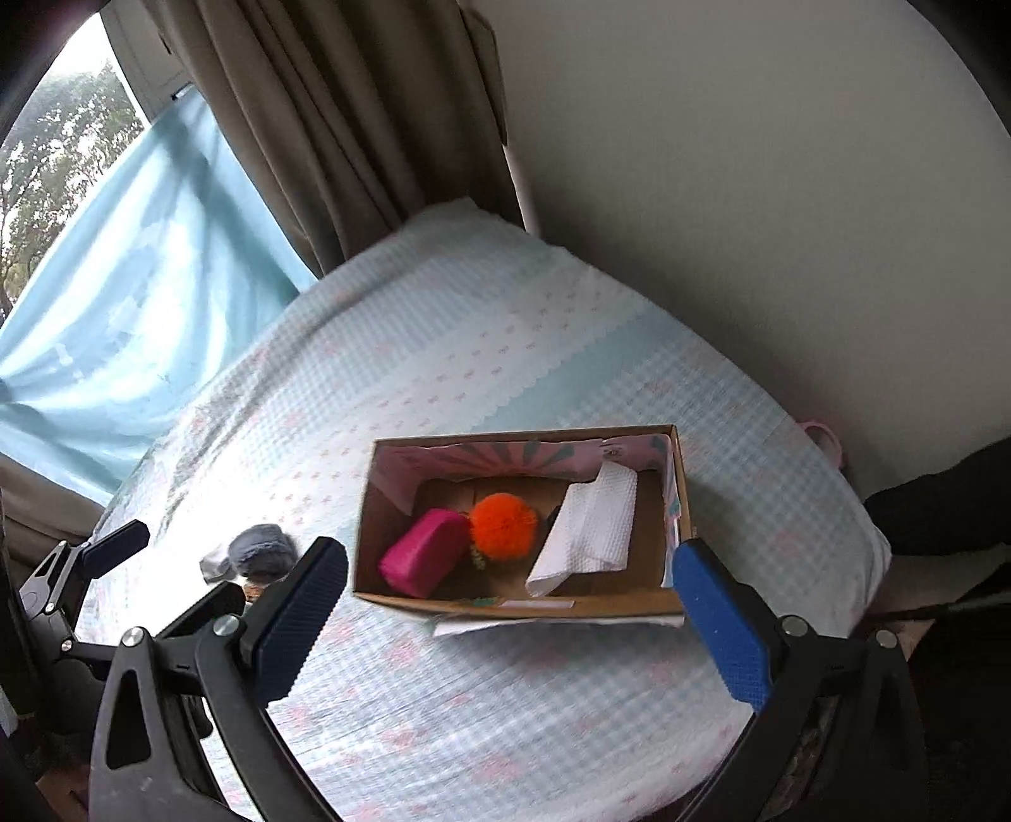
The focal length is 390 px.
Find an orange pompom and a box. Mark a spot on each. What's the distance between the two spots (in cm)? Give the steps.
Orange pompom: at (503, 523), depth ≈ 38.4 cm
Box: at (416, 475), depth ≈ 46.7 cm
Gap across the image ≈ 11.5 cm
Depth gap = 46.7 - 38.4 = 8.3 cm
Straight-line distance = √(gap across the image² + depth gap²) = √(11.5² + 8.3²) = 14.2 cm
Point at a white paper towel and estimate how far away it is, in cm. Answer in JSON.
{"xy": [591, 532], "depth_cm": 36.2}
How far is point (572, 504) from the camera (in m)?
0.388
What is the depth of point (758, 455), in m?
0.405
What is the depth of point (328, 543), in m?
0.102
